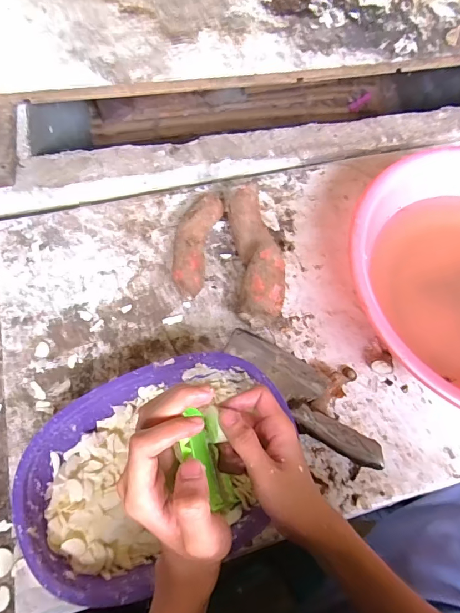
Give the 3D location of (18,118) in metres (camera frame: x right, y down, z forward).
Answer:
(-0.375, -0.332, 0.751)

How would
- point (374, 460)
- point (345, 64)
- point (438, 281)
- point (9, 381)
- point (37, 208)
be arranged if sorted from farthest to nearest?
point (345, 64), point (37, 208), point (438, 281), point (9, 381), point (374, 460)

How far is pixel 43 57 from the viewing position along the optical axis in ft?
2.483

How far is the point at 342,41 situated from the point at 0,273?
2.544ft

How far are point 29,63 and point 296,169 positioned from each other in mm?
506

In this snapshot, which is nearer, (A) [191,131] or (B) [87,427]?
(B) [87,427]

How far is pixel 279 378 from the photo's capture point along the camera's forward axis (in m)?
0.561

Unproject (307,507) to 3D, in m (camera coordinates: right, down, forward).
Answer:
(0.064, 0.165, 0.345)

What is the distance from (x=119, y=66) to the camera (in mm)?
768

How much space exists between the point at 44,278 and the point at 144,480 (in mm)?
458

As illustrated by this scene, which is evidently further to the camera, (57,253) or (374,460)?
(57,253)

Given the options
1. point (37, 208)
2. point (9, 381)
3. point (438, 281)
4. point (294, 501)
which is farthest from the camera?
point (37, 208)

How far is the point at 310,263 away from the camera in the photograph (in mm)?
670

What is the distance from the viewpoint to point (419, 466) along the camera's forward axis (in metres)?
0.543

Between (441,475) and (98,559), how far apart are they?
0.428 m

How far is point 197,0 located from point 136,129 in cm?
68.6

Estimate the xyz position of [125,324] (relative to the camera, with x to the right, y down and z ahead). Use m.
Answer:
(-0.151, 0.026, 0.608)

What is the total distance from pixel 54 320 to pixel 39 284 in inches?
2.57

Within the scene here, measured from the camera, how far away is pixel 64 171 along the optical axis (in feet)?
2.336

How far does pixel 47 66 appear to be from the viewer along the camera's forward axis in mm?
748

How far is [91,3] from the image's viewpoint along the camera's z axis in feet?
2.793

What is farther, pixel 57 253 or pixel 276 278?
pixel 57 253

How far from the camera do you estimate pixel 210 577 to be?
0.975 feet
